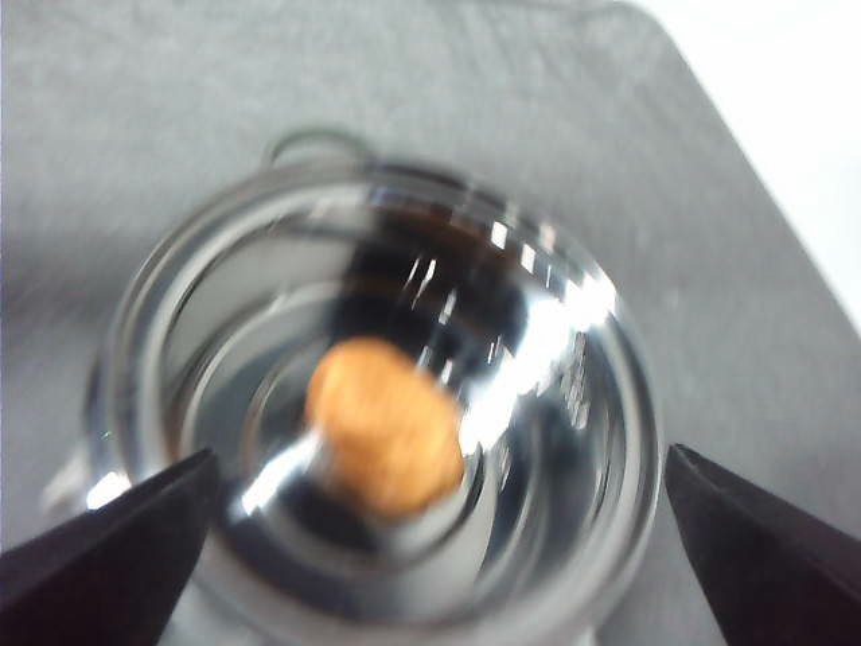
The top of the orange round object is 10.3cm above the table.
